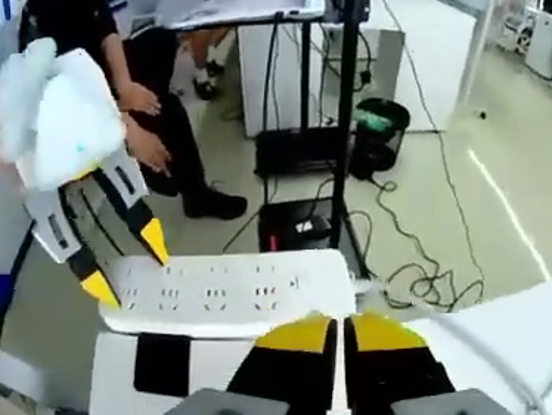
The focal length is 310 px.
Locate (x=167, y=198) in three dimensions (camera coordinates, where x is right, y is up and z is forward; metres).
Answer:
(-0.535, 0.033, 1.463)

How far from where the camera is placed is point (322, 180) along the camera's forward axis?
1472mm

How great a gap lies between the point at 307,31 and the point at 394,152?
0.722 meters

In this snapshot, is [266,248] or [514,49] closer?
[266,248]

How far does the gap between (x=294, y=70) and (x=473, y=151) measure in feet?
3.712

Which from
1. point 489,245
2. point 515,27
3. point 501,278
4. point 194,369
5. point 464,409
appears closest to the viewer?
point 464,409

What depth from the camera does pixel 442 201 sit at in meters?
1.291

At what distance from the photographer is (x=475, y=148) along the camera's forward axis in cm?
154.1

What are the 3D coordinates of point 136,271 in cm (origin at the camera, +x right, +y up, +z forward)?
(-13.5, -6.2, 27.2)

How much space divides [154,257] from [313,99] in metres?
1.512

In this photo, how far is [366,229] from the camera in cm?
123.4

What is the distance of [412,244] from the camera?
3.789 feet

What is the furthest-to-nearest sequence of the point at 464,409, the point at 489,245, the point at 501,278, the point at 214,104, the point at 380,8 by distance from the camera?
the point at 214,104 → the point at 380,8 → the point at 489,245 → the point at 501,278 → the point at 464,409

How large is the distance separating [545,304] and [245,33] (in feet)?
5.051

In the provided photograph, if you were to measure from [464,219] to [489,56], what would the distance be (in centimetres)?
292.6

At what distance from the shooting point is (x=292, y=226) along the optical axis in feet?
3.900

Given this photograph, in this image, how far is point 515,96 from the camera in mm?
2025

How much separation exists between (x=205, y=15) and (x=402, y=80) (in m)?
1.292

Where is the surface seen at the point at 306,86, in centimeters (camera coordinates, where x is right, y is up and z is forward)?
(11.5, 50.3, 122.3)

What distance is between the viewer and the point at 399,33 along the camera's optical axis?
4.129 ft

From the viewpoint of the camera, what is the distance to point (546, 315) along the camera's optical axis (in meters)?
0.200

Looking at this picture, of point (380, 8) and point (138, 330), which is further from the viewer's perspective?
point (380, 8)
